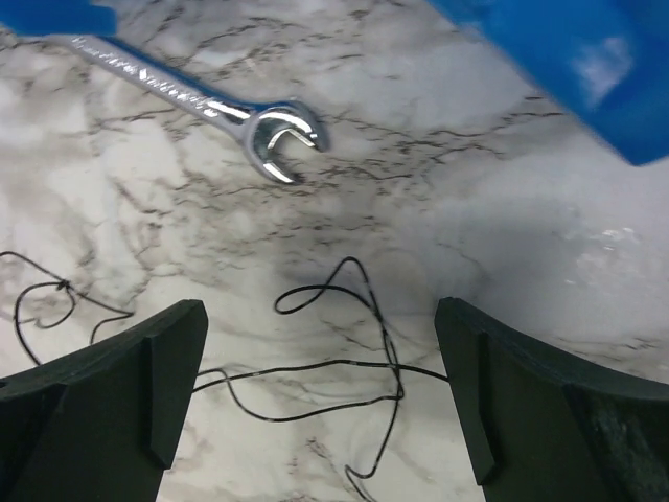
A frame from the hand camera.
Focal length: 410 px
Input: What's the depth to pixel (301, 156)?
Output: Roughly 15.1 cm.
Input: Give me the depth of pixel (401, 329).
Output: Roughly 16.3 cm.
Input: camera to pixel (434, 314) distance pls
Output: Roughly 15.6 cm.
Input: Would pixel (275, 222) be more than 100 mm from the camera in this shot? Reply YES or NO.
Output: YES.
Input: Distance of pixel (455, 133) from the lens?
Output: Roughly 13.2 cm.
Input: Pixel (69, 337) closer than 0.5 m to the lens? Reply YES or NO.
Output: YES.
